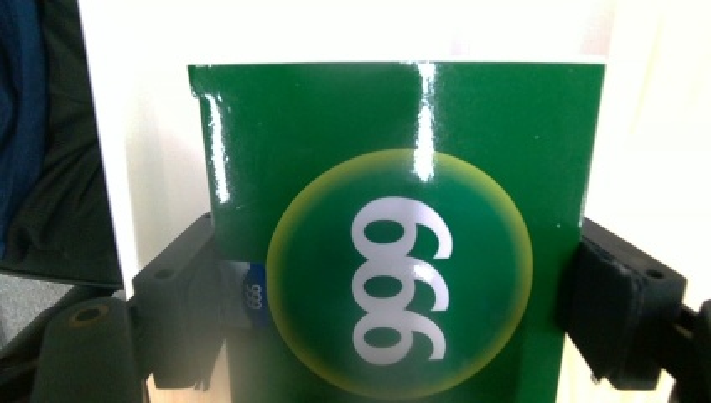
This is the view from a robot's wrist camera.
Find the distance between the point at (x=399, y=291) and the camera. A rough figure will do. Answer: around 3 inches
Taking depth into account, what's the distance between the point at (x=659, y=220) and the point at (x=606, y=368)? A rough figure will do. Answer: around 10 inches
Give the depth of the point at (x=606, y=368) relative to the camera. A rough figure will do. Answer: around 3 inches
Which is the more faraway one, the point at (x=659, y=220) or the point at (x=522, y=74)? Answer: the point at (x=659, y=220)
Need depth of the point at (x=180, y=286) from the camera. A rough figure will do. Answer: around 3 inches
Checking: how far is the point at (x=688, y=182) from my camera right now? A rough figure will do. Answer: around 10 inches
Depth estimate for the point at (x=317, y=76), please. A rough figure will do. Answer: around 3 inches
